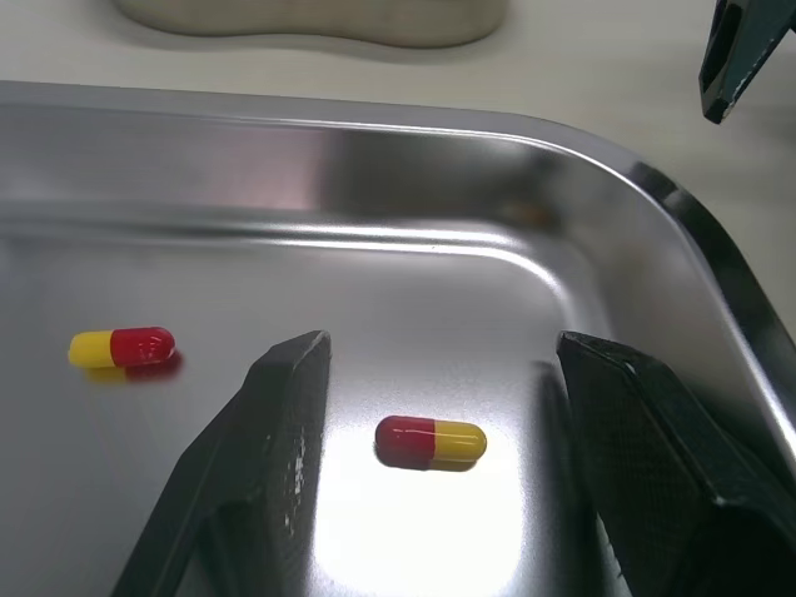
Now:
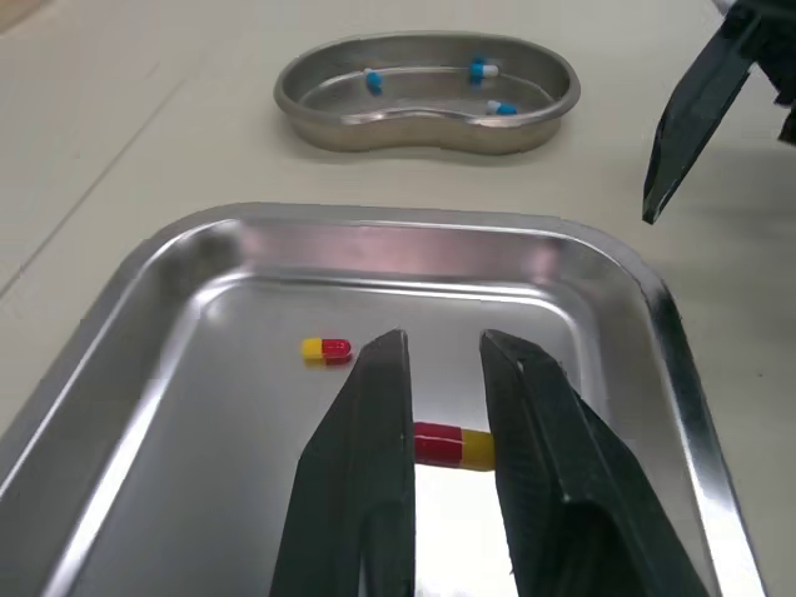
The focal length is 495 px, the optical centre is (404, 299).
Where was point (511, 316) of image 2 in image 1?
[462, 279]
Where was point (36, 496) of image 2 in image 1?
out of view
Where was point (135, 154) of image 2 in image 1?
out of view
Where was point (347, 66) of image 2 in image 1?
out of view
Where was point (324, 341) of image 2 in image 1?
[116, 334]
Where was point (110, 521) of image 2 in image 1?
out of view
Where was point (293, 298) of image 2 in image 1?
[73, 258]
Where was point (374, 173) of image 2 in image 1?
[237, 65]
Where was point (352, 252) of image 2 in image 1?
[183, 173]
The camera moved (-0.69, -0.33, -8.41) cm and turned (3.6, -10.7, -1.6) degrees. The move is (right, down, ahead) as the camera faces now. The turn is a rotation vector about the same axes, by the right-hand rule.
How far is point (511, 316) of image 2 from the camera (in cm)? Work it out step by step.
In image 1: (462, 279)
Lens distortion: small
Corrected for the turn = (462, 279) rotated by (-3.6, 10.7, 1.6) degrees = (559, 313)
Parallax in x = 559 - 511 = 48 px
Pixels from centre = 559 - 404 = 155 px
Depth = (focal length * move right - pixels from centre * move ahead) / parallax = (495 * (-0.69) - 155 * (-8.41)) / 48 = (-341.55 - (-1303.55)) / 48 = 962 / 48 = 20.0 cm
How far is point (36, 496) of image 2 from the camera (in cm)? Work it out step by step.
In image 1: out of view, so can't triangulate
Depth by eye ≈ 14.1 cm
